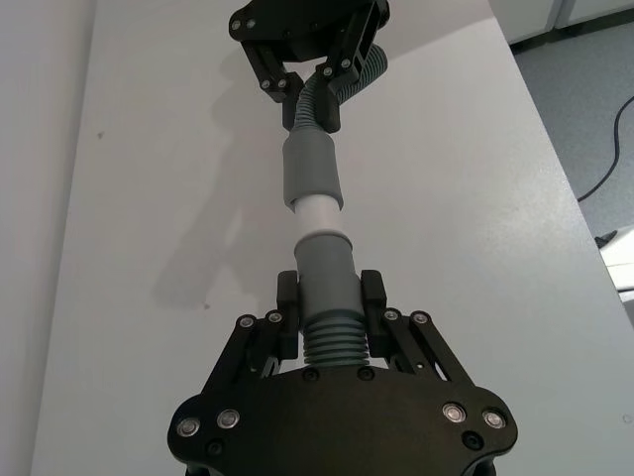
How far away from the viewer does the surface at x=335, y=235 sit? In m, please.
0.170
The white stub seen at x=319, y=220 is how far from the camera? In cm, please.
17.4
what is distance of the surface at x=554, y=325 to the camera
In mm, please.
276
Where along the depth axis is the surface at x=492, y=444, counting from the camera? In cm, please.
8.6
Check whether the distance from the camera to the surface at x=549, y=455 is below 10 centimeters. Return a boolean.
false
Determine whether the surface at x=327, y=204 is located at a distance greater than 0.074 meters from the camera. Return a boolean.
true
